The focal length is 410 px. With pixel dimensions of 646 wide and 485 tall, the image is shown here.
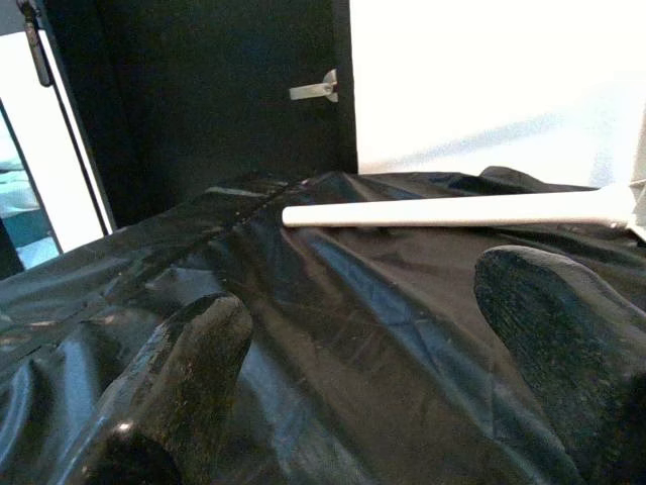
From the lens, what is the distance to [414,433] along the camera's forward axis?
0.207 meters

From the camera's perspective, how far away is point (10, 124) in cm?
100.1

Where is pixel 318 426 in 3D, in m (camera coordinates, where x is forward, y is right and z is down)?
(0.213, -0.003, 0.099)

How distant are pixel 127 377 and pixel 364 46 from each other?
27.31 inches

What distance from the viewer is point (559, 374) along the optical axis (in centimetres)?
7.2

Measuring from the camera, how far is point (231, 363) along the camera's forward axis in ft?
0.293

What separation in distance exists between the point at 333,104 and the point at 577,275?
0.732 metres

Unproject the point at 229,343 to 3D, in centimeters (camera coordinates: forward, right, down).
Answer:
(8.9, -2.1, 2.3)

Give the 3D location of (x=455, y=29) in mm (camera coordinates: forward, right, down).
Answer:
(598, 193, -304)

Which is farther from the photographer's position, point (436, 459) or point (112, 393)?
point (436, 459)

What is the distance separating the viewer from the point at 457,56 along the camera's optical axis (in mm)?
609

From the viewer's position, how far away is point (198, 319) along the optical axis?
8.0cm

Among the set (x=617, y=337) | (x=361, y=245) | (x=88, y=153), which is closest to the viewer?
(x=617, y=337)

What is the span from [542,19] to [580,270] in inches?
23.80

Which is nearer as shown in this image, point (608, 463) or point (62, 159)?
point (608, 463)

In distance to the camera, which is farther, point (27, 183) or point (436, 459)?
point (27, 183)

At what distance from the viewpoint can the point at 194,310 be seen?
0.274 feet

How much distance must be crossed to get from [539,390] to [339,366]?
0.624ft

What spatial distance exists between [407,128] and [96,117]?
738mm

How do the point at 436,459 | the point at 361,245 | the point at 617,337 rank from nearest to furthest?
the point at 617,337 < the point at 436,459 < the point at 361,245

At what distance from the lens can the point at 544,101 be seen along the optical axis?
57.3 cm

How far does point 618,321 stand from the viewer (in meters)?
0.063

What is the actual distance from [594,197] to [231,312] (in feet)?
1.159
